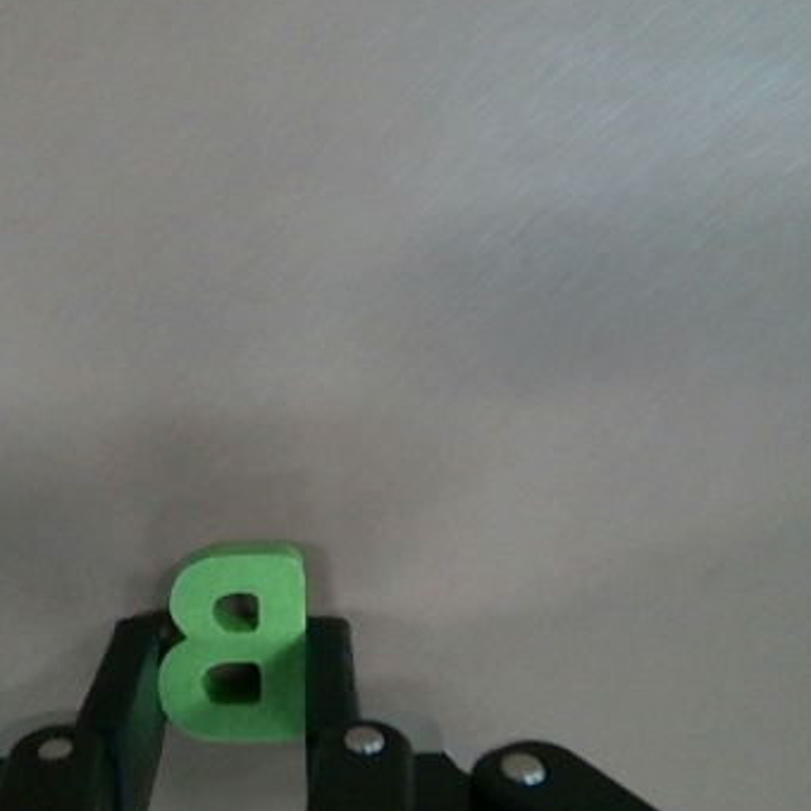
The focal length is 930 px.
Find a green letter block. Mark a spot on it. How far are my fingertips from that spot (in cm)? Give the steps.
Where the fingertips would meet: pixel (231, 669), depth ~ 16.4 cm
Green letter block: pixel (234, 676), depth ~ 15.4 cm
Ahead = object depth - fingertip depth = 15.4 - 16.4 = -1.0 cm
Right of the fingertips ~ 0.1 cm
Down from the fingertips ~ -0.2 cm
Total distance = sqrt(ahead**2 + right**2 + down**2) = sqrt((-1.0)**2 + 0.1**2 + (-0.2)**2) = 1.0 cm
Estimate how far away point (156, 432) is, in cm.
15.7
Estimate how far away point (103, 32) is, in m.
0.16
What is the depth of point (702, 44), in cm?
15.5
